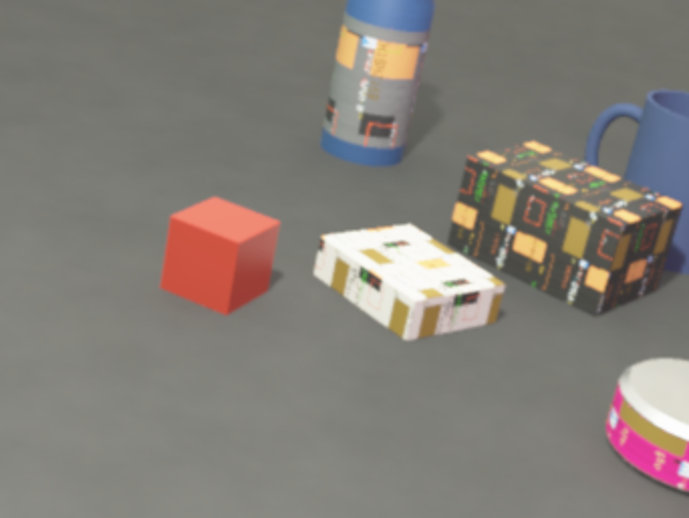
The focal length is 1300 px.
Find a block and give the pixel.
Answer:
(218, 254)

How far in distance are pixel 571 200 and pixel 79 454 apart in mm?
366

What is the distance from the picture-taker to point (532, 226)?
816mm

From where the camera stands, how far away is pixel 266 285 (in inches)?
29.16

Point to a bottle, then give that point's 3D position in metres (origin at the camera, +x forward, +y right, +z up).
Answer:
(381, 53), at (0.947, 0.027, 0.151)

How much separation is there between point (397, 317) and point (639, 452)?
16.0cm

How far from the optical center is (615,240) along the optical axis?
30.67 inches

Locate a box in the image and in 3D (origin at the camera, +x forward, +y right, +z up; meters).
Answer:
(565, 226), at (0.800, 0.137, 0.020)

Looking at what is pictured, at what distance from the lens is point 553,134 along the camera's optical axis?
115.8cm

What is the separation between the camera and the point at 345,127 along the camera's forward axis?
97.4 centimetres

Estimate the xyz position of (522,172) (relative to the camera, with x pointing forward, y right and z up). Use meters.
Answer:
(0.829, 0.115, 0.056)

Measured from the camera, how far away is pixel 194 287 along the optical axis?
28.03 inches

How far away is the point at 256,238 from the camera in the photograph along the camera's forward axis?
70.8 centimetres

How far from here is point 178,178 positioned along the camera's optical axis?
883 millimetres

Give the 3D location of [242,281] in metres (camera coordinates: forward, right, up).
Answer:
(0.710, -0.056, -0.012)

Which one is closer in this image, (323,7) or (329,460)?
(329,460)

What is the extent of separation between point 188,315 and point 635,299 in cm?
30.4

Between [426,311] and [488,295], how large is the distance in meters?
0.048
